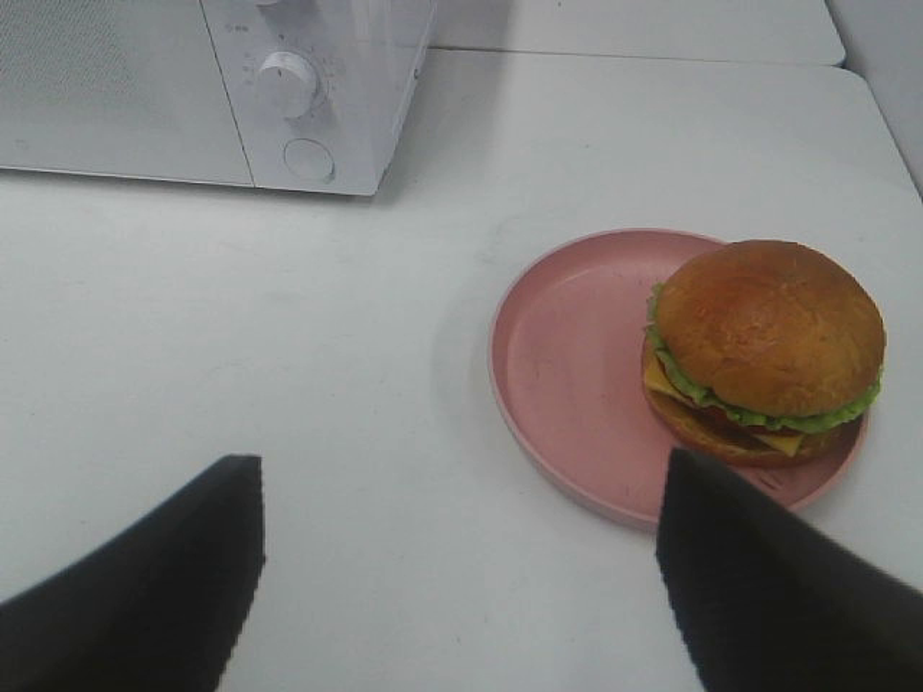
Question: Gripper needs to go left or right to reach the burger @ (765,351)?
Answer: I'm going with right.

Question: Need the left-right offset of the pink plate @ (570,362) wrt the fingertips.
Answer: 7.3 centimeters right, roughly.

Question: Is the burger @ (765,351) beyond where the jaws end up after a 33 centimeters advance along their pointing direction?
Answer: nope

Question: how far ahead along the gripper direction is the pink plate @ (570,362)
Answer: 29.7 centimeters along the approach axis.

